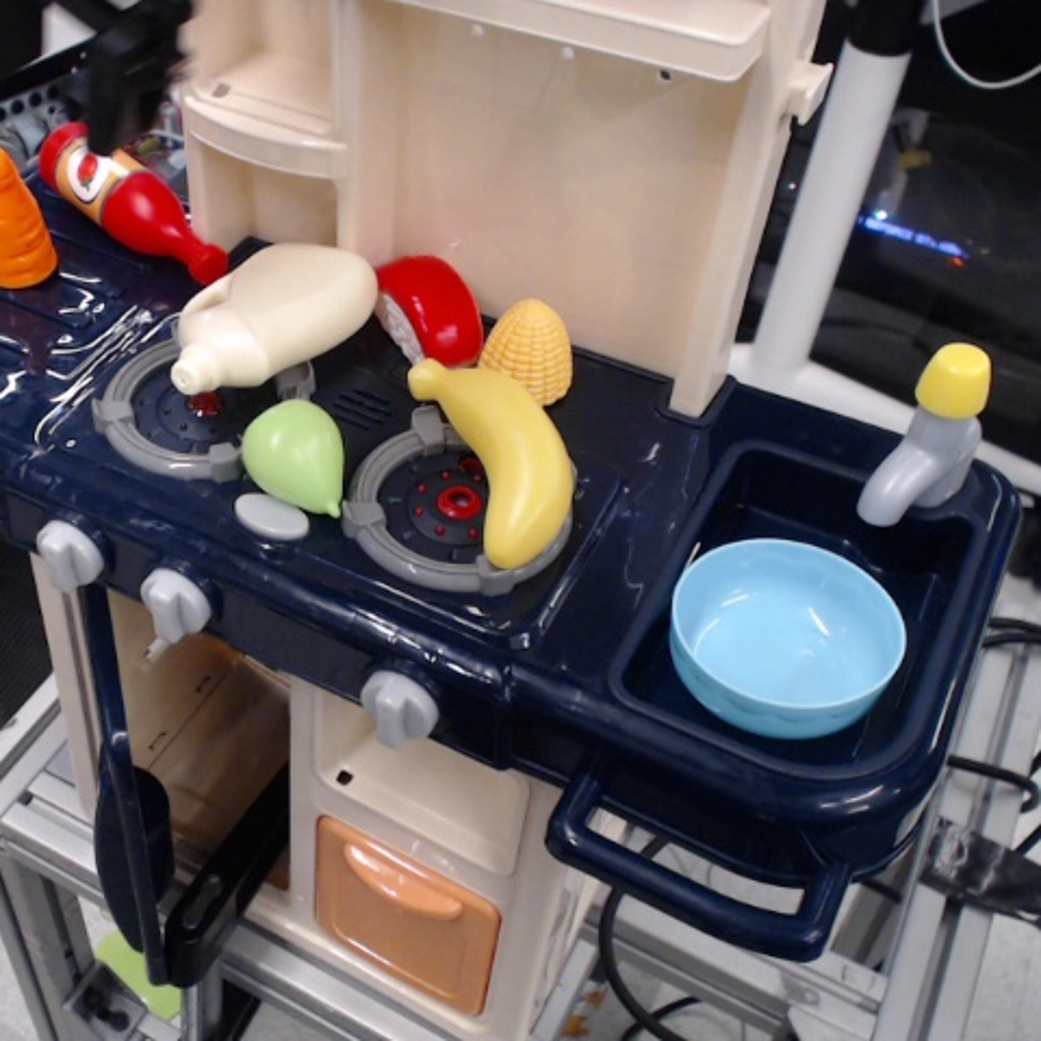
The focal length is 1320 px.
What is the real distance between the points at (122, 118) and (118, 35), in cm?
3.0
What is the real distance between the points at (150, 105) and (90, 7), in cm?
4.1
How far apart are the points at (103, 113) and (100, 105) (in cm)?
0.3
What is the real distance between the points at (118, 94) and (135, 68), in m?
0.010
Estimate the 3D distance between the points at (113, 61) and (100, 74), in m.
0.010
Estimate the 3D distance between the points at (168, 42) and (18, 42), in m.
0.086
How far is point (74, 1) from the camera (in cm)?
42.2
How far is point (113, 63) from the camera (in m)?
0.413
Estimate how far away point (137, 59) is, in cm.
41.5
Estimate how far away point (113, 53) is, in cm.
41.0
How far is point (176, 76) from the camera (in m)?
0.419
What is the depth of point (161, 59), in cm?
41.3
